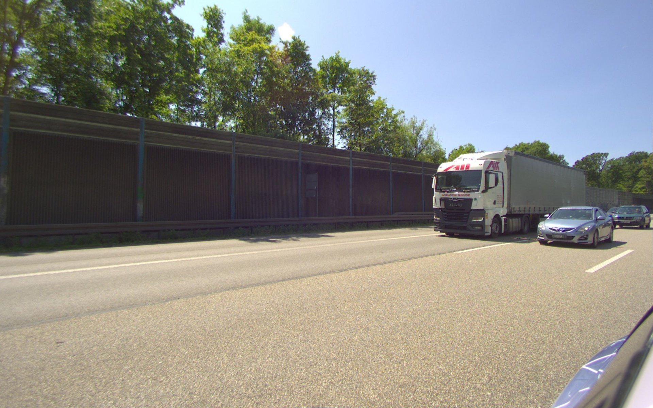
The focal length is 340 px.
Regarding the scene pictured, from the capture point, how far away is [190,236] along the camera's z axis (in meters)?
13.7

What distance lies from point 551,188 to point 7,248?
82.0 ft

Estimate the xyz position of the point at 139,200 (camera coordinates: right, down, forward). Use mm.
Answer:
(-7336, 6, 13592)

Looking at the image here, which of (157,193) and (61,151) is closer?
(61,151)

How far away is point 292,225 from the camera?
17.3 metres

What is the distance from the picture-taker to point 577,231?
11847mm

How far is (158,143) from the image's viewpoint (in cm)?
1411

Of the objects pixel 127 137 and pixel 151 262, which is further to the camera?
pixel 127 137

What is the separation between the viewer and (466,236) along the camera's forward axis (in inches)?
616

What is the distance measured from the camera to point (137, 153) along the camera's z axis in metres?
13.6

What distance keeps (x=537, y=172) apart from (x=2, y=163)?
22.9 metres

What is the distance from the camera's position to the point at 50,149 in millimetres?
11805

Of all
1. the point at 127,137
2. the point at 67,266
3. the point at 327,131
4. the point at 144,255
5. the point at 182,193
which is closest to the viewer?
the point at 67,266

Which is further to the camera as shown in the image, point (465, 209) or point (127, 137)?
point (465, 209)

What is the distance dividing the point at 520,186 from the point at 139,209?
17331mm

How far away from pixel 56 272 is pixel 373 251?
25.7ft

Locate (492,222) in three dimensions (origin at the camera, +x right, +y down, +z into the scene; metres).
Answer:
(7.43, 0.95, 14.70)

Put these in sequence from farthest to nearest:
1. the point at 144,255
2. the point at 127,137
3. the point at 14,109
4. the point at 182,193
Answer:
the point at 182,193 > the point at 127,137 > the point at 14,109 > the point at 144,255

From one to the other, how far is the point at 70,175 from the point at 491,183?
53.9 ft

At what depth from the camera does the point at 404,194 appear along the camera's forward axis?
80.9 ft

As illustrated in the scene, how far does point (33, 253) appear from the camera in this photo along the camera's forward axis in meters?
9.57

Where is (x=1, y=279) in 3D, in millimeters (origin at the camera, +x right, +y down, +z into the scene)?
(-6048, 1441, 6374)

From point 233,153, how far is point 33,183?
24.6ft
